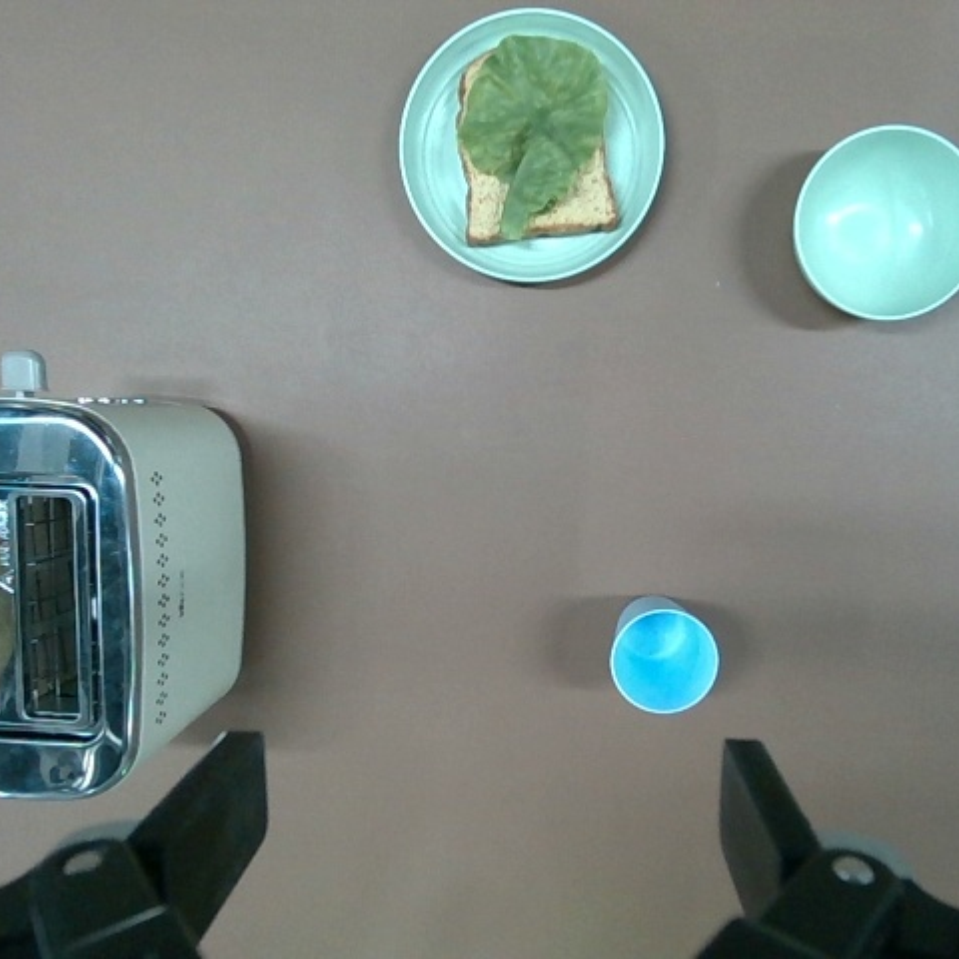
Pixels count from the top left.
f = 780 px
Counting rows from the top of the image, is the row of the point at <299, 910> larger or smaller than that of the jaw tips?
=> larger
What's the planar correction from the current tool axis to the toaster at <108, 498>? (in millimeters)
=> 249 millimeters to the left, 30 millimeters up
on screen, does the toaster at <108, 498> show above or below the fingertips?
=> above
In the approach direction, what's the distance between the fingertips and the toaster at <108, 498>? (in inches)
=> 11.7 inches
